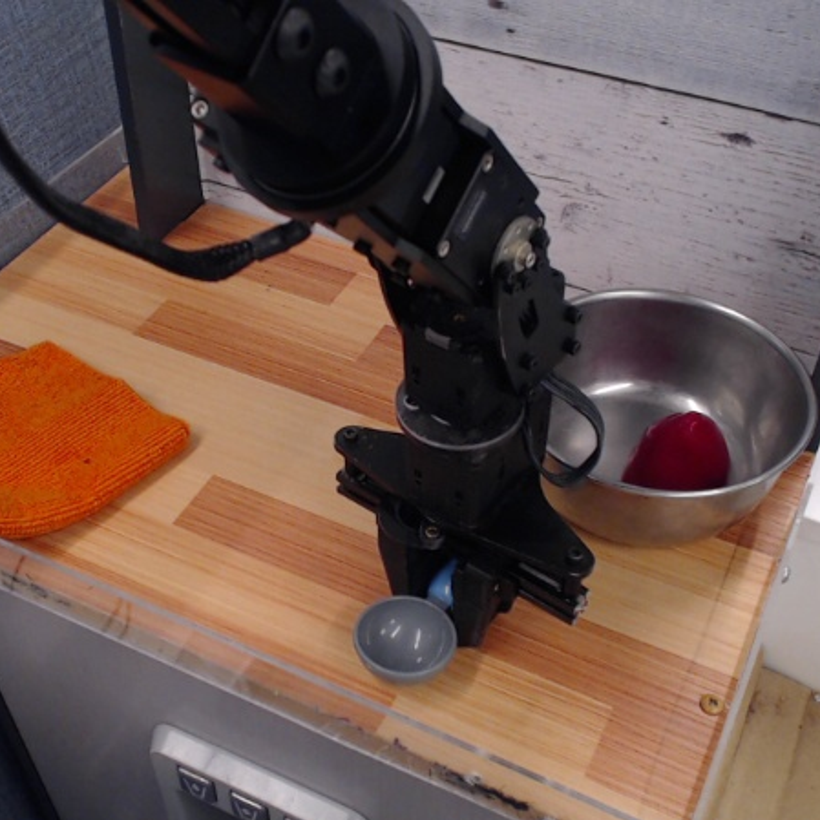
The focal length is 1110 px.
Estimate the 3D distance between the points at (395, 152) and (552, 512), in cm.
18.2
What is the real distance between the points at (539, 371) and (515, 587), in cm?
8.9
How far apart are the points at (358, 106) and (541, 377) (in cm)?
13.7
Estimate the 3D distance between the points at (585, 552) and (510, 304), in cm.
10.4
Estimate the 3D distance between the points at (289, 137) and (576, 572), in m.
0.192
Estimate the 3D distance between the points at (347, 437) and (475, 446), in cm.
7.7
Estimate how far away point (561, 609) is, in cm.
37.0
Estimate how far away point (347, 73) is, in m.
0.201
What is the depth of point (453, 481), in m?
0.351
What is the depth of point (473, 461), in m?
0.339
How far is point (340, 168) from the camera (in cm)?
21.2
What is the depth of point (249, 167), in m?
0.220
